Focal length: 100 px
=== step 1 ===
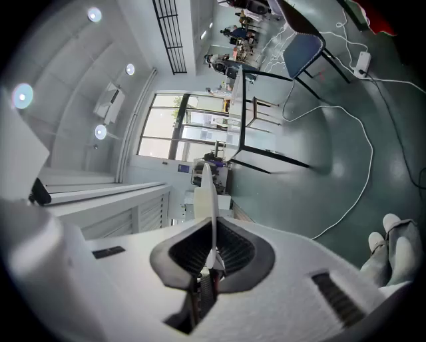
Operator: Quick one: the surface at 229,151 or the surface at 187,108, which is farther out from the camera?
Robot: I'd go with the surface at 187,108.
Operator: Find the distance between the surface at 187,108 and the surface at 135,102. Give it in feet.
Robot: About 9.2 feet.
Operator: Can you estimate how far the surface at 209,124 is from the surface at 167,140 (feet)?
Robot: Looks like 7.5 feet.
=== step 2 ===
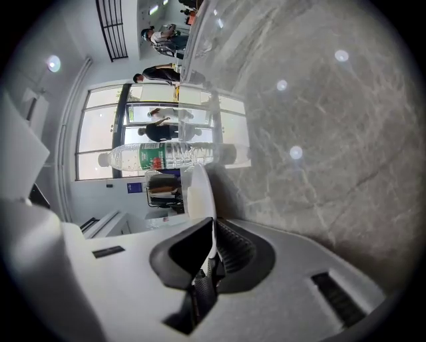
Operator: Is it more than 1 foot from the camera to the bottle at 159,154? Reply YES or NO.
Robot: NO
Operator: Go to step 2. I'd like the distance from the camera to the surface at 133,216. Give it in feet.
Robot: Its depth is about 8.5 feet.
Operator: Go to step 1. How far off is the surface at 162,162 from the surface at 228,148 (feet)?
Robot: About 12.5 feet.
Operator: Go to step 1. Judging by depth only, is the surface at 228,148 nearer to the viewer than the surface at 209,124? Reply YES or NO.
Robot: YES
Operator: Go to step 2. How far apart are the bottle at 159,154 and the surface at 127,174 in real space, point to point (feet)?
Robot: Estimated: 12.7 feet.
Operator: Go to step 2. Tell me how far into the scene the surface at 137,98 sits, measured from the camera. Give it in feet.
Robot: Roughly 9.6 feet from the viewpoint.
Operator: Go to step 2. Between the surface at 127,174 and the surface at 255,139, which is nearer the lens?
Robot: The surface at 255,139 is nearer.
